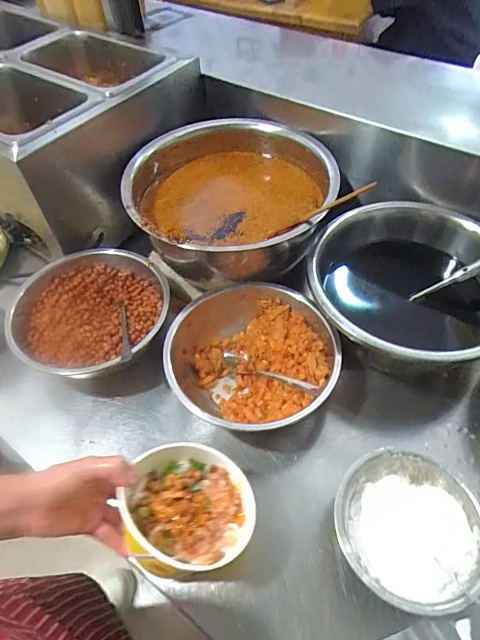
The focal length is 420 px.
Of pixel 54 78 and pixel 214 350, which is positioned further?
pixel 54 78

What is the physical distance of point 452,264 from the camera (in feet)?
1.857

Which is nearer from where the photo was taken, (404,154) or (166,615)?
(404,154)

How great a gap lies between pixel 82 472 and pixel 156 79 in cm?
58.6

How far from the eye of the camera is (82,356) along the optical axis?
549 millimetres

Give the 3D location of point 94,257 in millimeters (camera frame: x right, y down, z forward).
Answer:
(-229, -98, 657)

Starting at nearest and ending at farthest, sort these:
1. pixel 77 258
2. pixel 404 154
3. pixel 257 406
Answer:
pixel 257 406 < pixel 77 258 < pixel 404 154

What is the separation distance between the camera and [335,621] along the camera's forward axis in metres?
0.413

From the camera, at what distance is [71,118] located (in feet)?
1.922

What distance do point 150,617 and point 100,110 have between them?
119.0cm

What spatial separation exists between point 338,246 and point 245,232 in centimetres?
14.6

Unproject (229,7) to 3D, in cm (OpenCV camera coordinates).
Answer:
(-3.4, -103.7, 138.7)

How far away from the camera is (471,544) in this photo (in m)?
0.414

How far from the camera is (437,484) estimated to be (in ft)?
1.512

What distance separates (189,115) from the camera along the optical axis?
73.2 cm

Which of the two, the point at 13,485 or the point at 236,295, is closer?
the point at 13,485

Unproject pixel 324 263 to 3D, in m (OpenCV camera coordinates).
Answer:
(0.134, -0.090, 0.664)

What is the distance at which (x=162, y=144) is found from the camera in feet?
2.254

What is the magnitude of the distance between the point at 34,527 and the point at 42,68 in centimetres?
68.5

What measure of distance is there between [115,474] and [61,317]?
29.2 cm

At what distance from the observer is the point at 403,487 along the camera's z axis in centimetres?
47.1

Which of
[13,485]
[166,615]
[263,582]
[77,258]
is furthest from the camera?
[166,615]
